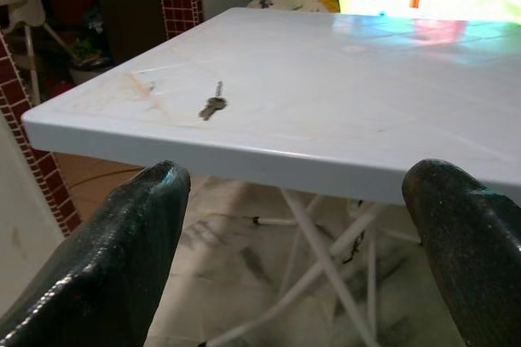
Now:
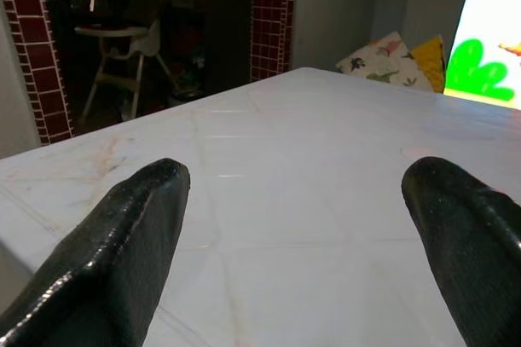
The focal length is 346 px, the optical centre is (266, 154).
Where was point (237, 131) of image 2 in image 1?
[222, 55]
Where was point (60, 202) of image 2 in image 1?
[137, 111]
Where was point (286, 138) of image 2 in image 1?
[262, 53]
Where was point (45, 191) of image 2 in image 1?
[116, 108]
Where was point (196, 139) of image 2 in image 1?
[196, 63]
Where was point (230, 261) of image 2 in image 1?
[286, 112]
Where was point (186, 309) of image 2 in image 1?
[281, 133]
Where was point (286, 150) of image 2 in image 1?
[269, 59]
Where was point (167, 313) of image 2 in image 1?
[272, 136]
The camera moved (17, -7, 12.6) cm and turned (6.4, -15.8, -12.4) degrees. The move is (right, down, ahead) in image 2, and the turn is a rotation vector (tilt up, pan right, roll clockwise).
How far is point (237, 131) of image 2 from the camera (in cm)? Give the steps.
Match in image 1: (222, 55)
Lens distortion: small
With the camera's turn undone = (222, 55) rotated by (-6.4, 15.8, 12.4) degrees = (335, 98)
Disparity in x = 335 - 237 = 98 px
Pixels from centre = 335 - 266 = 69 px
Depth = (focal length * move right - pixels from centre * move ahead) / disparity = (346 * 17 - 69 * 12.6) / 98 = (5882 - 869.4) / 98 = 5012.6 / 98 = 51.1 cm
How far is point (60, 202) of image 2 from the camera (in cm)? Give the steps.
Match in image 1: (137, 111)
Lens distortion: small
With the camera's turn undone = (137, 111) rotated by (-6.4, 15.8, 12.4) degrees = (245, 136)
Disparity in x = 245 - 60 = 185 px
Pixels from centre = 245 - 266 = -21 px
Depth = (focal length * move right - pixels from centre * move ahead) / disparity = (346 * 17 - (-21) * 12.6) / 185 = (5882 - (-264.6)) / 185 = 6146.6 / 185 = 33.2 cm
